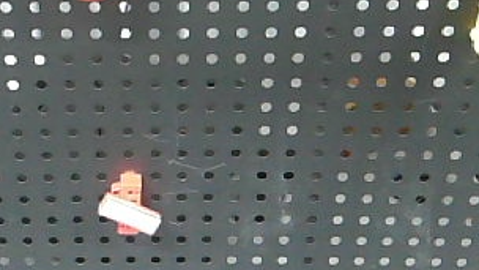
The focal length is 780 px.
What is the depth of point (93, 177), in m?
0.459
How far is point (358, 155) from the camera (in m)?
0.453
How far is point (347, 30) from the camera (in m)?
0.416
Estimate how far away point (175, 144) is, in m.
0.451
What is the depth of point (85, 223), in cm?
47.5
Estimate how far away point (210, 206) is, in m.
0.470
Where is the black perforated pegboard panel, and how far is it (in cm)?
(19, 35), 41.7 cm
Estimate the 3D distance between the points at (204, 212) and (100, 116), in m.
0.091
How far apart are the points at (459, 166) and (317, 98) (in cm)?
9.9
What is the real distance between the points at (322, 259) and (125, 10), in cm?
20.7
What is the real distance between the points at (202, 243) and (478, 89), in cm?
18.7
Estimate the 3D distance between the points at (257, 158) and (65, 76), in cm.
12.2
